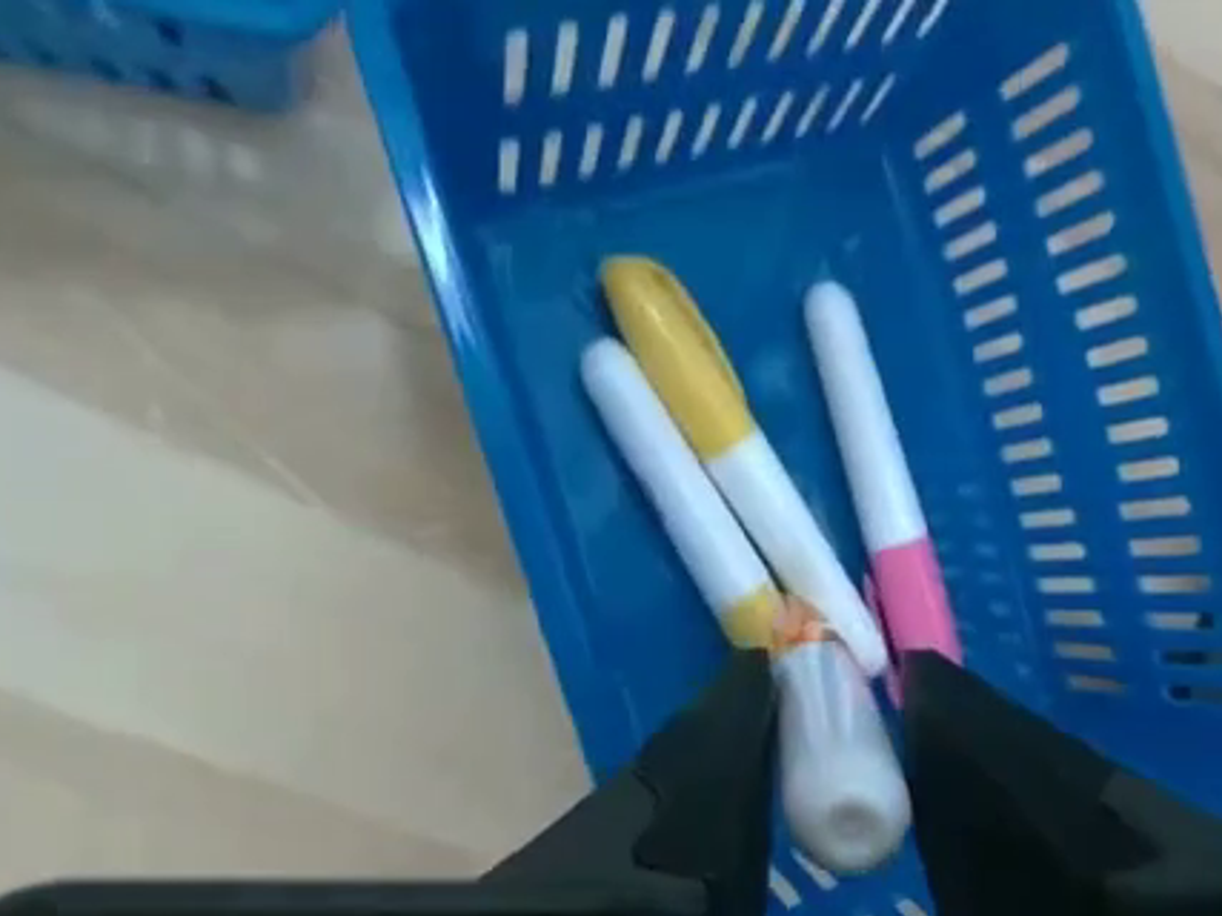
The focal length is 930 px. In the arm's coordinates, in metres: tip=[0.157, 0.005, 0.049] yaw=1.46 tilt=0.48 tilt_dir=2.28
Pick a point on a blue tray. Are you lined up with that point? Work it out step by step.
Blue tray: at (911, 147)
Where the gripper would land: (682, 615)
Gap right in the image ≈ 0.046 m
Gap up in the image ≈ 0.093 m
Image right, in the arm's axes = (cos(yaw), sin(yaw)) = (cos(1.46), sin(1.46)) = (0.111, 0.994)
Image up, in the arm's axes = (-sin(yaw), cos(yaw)) = (-0.994, 0.111)
Move = gap right × image right + gap up × image up = 0.046 × (0.111, 0.994) + 0.093 × (-0.994, 0.111) = (-0.087, 0.056) m
New position = tip + move = (0.157, 0.005) + (-0.087, 0.056) = (0.070, 0.061) m
Length of the move = √((-0.087)² + 0.056²) = 0.103 m
Lined up (within 0.02 m)? 0.103 ≥ 0.02, so no
